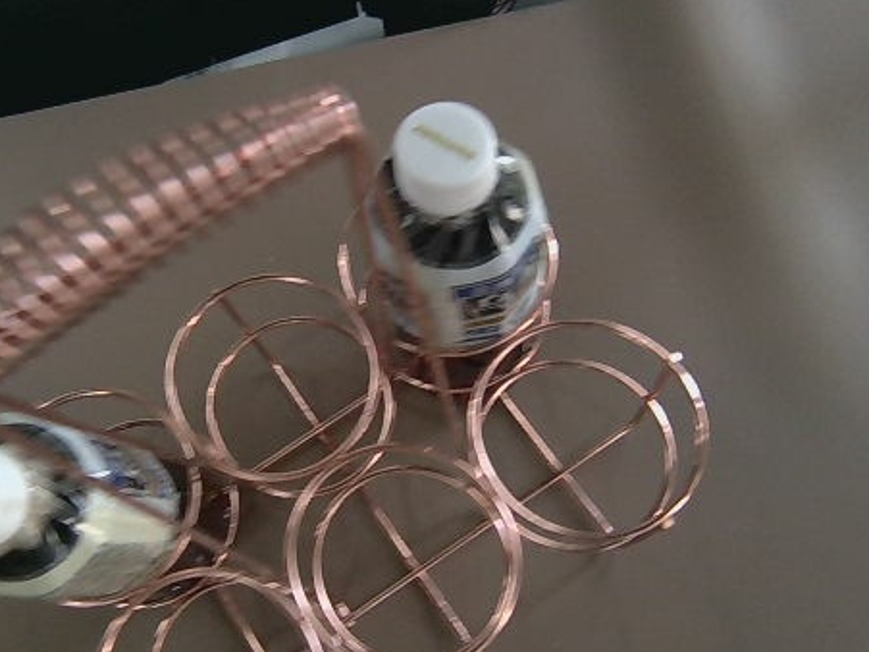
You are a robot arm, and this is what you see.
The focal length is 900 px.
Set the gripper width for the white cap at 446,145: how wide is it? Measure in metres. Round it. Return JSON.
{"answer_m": 0.03}
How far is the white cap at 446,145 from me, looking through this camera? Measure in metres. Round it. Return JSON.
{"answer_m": 0.27}
